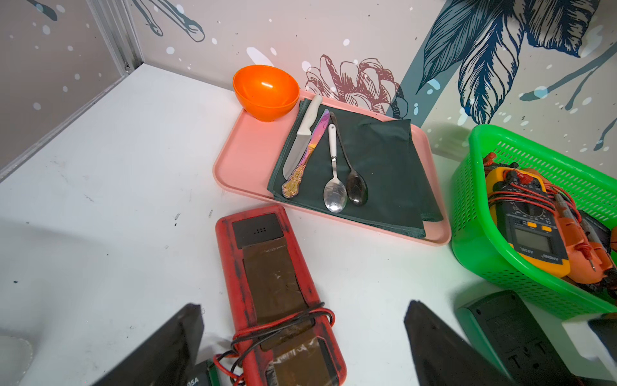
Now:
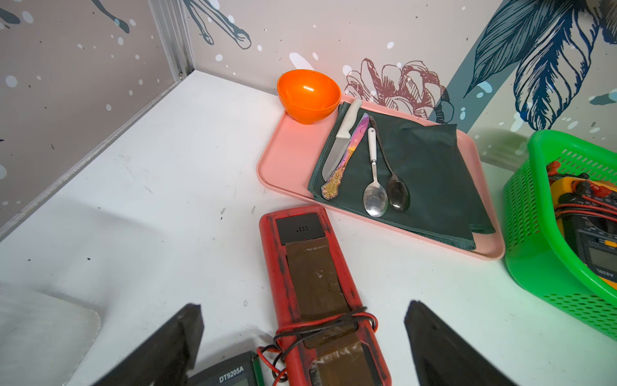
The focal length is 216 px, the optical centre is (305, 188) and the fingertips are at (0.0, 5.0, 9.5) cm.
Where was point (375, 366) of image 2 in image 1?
[330, 358]
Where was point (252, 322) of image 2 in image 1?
[210, 329]
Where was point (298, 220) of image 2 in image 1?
[256, 222]
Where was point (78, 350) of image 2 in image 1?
out of view
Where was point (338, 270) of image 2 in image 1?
[297, 268]
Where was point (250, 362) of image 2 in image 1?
[206, 372]
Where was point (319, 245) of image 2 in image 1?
[277, 246]
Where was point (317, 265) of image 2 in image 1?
[275, 266]
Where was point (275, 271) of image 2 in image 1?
[231, 276]
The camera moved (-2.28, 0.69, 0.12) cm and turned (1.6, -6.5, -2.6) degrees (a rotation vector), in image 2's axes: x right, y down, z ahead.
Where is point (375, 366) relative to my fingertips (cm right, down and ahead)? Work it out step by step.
Same point in image 1: (330, 358)
Lens distortion: small
With the camera's turn undone = (330, 358) rotated by (-1.6, 6.5, 2.6) degrees = (348, 373)
Disparity in x = 348 - 375 = -27 px
Pixels from centre = 348 - 305 = 43 px
Depth = (focal length * move right - pixels from centre * move ahead) / disparity = (216 * (-2.28) - 43 * 0.12) / (-27) = (-492.48 - 5.16) / (-27) = -497.64 / (-27) = 18.4 cm
Right of the camera: about 6.0 cm
Down from the camera: about 14.2 cm
Offset = (right, down, depth) - fingertips = (6.0, 14.2, 18.4) - (0.0, 5.0, 9.5) = (6.0, 9.2, 8.9) cm
Would the fingertips close on that exact spot? no
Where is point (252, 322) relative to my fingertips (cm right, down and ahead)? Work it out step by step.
Same point in image 1: (210, 329)
Lens distortion: small
With the camera's turn undone = (210, 329) rotated by (-1.6, 6.5, 2.6) degrees = (230, 327)
Disparity in x = 230 - 252 = -22 px
Pixels from centre = 230 - 305 = -75 px
Depth = (focal length * move right - pixels from centre * move ahead) / disparity = (216 * (-2.28) - (-75) * 0.12) / (-22) = (-492.48 - (-9)) / (-22) = -483.48 / (-22) = 22.0 cm
Right of the camera: about -5.4 cm
Down from the camera: about 12.7 cm
Offset = (right, down, depth) - fingertips = (-5.4, 12.7, 22.0) - (0.0, 5.0, 9.5) = (-5.4, 7.7, 12.5) cm
Would the fingertips close on that exact spot? no
